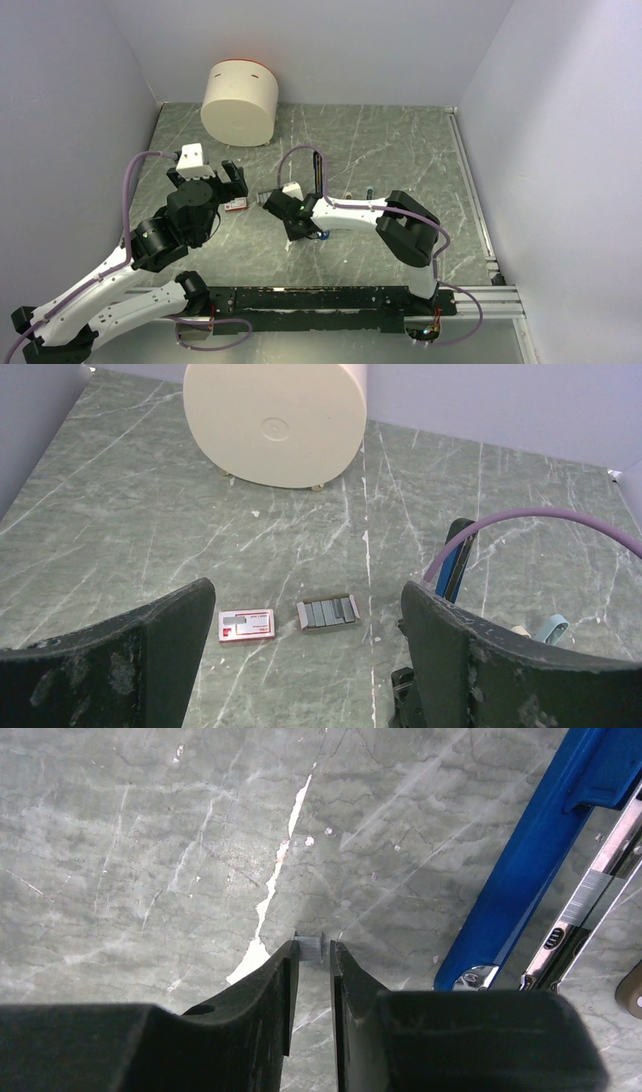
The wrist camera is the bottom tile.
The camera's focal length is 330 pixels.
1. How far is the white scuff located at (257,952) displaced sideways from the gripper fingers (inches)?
left 1.1
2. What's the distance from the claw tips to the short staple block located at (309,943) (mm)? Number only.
5
